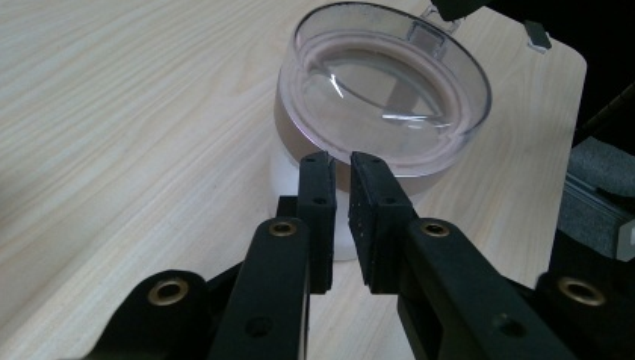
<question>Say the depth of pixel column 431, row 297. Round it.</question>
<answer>about 6 cm</answer>
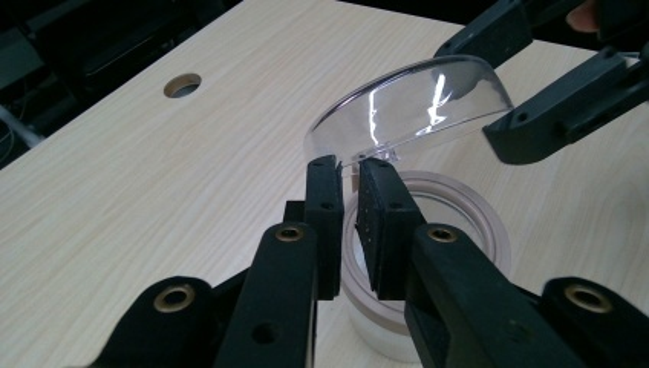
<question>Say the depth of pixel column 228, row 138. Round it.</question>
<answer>about 35 cm</answer>
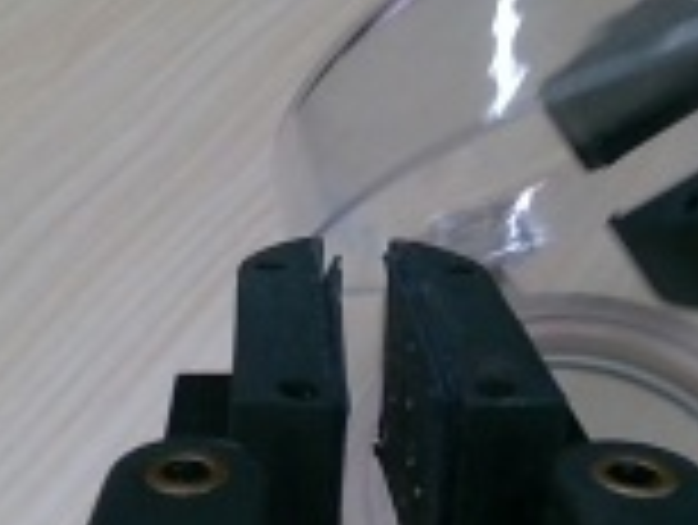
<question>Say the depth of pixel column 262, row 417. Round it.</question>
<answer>about 8 cm</answer>
